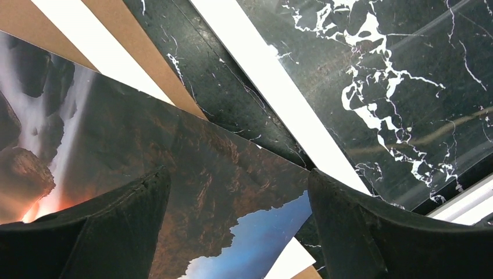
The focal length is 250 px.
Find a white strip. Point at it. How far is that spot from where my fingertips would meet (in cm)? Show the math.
Where the fingertips would meet: at (237, 171), depth ≈ 14.9 cm
White strip: at (71, 15), depth ≈ 17.0 cm
Forward = object depth − fingertip depth = 17.0 − 14.9 = 2.1 cm
Right of the fingertips ≈ -11.5 cm
Down from the fingertips ≈ -10.4 cm
Distance = √(forward² + right² + down²) = √(2.1² + (-11.5)² + (-10.4)²) = 15.6 cm
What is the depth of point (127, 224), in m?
0.094
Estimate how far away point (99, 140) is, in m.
0.199
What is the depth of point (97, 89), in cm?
18.7
